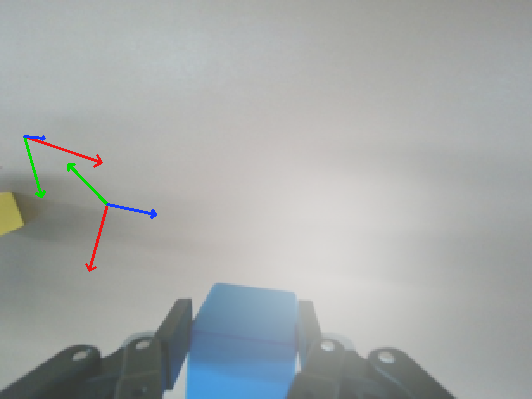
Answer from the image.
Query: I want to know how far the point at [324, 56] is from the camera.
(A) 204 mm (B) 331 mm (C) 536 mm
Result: B
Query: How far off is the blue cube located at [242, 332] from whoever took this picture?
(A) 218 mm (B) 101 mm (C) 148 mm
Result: C
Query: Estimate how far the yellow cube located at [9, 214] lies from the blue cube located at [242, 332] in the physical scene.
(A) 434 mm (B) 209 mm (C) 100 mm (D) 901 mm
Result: A
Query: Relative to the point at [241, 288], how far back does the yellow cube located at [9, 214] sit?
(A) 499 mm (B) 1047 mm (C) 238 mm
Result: C
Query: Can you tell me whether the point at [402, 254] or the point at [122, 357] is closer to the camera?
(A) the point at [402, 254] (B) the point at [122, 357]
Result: B
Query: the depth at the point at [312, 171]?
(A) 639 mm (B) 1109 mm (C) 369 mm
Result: C
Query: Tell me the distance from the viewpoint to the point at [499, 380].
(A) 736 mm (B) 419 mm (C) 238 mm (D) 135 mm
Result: B
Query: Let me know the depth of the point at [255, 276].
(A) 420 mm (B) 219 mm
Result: A
